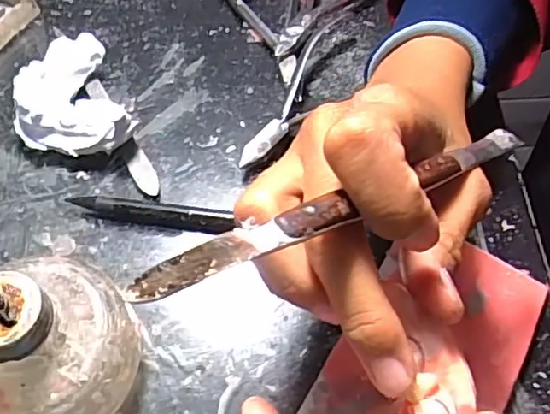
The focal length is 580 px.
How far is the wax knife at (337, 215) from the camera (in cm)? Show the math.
Edge pixels: (122, 295), (516, 137)
Actual span across the view ≈ 12.3 cm
Span in pixels = √((516 - 122)² + (295 - 137)²) = 424 px
Distance = focal length · actual span / span in pixels = 580 · 12.3 / 424 = 16.8 cm
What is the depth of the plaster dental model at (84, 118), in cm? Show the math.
Edge pixels: (13, 121), (138, 121)
Actual span across the view ≈ 6.9 cm
Span in pixels = 138 - 13 = 125 px
Distance = focal length · actual span / span in pixels = 580 · 6.9 / 125 = 32.0 cm
